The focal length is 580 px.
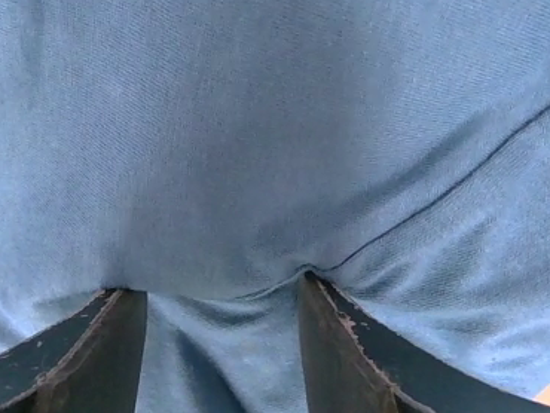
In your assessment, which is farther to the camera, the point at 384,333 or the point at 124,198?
the point at 124,198

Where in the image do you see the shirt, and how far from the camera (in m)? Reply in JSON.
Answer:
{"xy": [235, 31], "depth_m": 0.113}

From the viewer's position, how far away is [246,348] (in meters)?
0.151

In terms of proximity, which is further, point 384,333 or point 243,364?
point 243,364

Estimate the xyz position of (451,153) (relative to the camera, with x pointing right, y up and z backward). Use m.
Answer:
(0.037, 0.011, -0.126)

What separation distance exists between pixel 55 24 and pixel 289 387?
0.106 m

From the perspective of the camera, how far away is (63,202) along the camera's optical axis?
130 mm

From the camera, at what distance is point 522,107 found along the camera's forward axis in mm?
123

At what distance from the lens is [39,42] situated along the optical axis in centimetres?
11.4

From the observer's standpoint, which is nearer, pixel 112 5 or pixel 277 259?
pixel 112 5

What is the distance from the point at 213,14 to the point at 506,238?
8.0cm

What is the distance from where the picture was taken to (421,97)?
0.391ft

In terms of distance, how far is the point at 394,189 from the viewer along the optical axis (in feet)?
0.424

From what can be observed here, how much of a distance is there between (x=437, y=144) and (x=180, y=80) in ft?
0.181

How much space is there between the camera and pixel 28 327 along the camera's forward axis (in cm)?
14.4

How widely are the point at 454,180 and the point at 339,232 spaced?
2.7cm

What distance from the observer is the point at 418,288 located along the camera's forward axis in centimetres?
13.8

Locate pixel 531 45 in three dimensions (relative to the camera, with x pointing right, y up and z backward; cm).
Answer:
(5.0, 3.1, -11.5)
